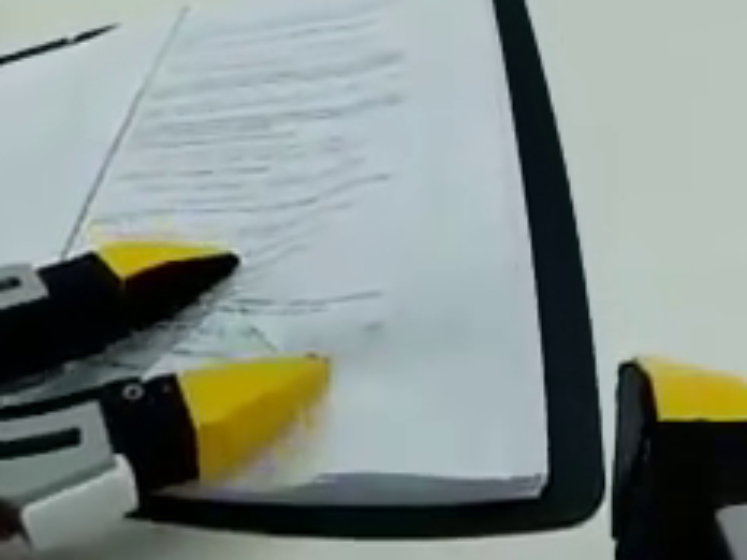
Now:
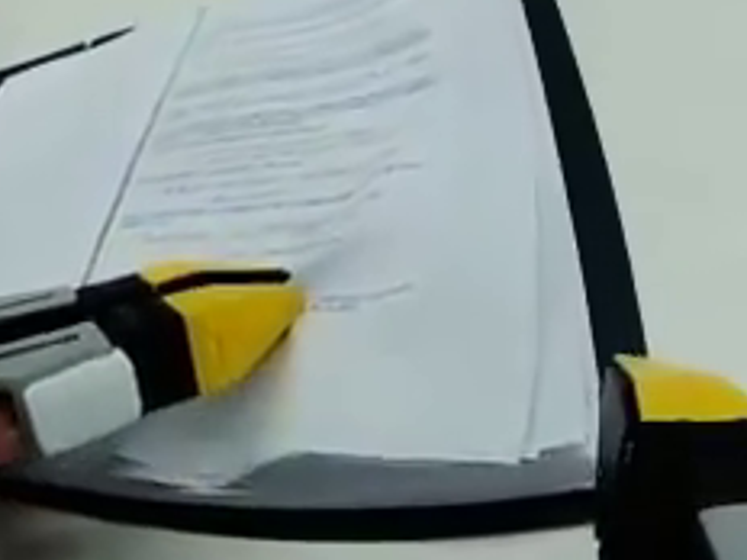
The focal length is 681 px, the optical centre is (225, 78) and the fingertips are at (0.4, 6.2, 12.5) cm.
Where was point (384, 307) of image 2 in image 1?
[351, 311]
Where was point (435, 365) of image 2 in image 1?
[399, 369]
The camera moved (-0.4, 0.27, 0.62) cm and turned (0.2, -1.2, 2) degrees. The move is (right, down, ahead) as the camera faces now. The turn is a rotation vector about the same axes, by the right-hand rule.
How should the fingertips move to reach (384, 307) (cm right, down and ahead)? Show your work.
Same point in image 1: (351, 311)
Lens distortion: too large to triangulate
Depth ≈ 19.3 cm
Right of the camera ≈ 4.8 cm
Down from the camera ≈ 6.9 cm
Offset = (right, down, depth) - fingertips = (4.8, 6.9, 19.3) - (0.4, 6.2, 12.5) = (4.4, 0.7, 6.8) cm
Would the fingertips close on that exact spot? no
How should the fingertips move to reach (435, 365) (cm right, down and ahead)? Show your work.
Same point in image 1: (399, 369)
Lens distortion: too large to triangulate
Depth ≈ 16.9 cm
Right of the camera ≈ 5.7 cm
Down from the camera ≈ 7.9 cm
Offset = (right, down, depth) - fingertips = (5.7, 7.9, 16.9) - (0.4, 6.2, 12.5) = (5.3, 1.7, 4.4) cm
Would the fingertips close on that exact spot? no
